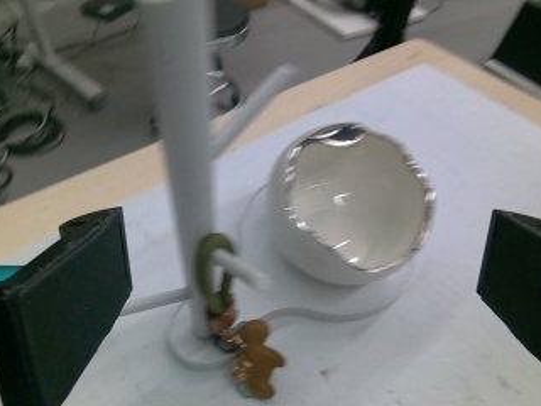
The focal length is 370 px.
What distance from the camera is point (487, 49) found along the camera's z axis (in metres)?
2.166

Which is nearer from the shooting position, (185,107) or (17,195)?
(185,107)

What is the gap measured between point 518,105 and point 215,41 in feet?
2.551

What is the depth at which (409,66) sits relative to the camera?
628mm

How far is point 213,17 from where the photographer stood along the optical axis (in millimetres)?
1094

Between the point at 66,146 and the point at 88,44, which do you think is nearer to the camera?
the point at 66,146

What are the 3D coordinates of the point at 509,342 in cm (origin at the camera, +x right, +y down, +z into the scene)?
(20.6, 12.0, 31.5)

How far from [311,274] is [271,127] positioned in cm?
24.1

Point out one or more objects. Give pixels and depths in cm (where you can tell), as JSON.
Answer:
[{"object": "green ring", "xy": [205, 276]}, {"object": "brown gingerbread charm", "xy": [259, 366], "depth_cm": 26.6}, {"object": "post", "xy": [183, 127], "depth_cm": 13.0}]

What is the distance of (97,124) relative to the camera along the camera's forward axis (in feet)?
4.592

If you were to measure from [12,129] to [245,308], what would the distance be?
1.441 m

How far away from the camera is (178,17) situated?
0.333 feet

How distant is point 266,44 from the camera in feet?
6.294

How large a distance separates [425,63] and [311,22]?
169.7 cm

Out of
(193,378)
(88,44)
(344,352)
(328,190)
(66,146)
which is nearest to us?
(193,378)

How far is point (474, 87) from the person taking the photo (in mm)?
599

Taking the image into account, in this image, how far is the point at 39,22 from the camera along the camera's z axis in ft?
4.751

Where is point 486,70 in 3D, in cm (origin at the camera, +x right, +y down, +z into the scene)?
(116.9, -72.1, 198.6)
